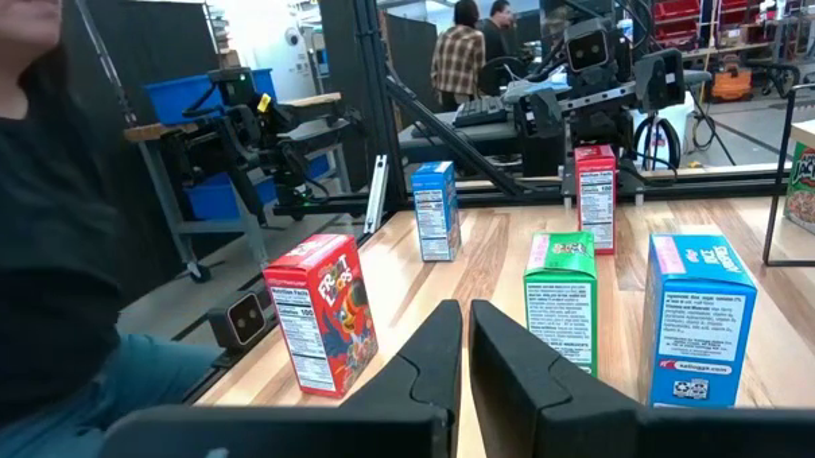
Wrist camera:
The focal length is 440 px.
**Question:** With the gripper held still, toward which side of the image should the red box at (315, 283) be moved to come in line with it?
**Answer:** right

**Question:** gripper too close to the green box at (561, 288). which way should it move sideways, left or right?
**Answer:** left

**Question:** Reply with right or left: which side of the blue cereal box at (435, 197) is the green box at (561, 288) on in the image?
**Answer:** right

**Question:** Regarding the picture, is the blue cereal box at (435, 197) down or up from the green box at (561, 288)?
**Answer:** up

**Question:** For the red box at (315, 283) to reach the blue cereal box at (435, 197), which vertical direction in the image does it need to move?
**Answer:** up

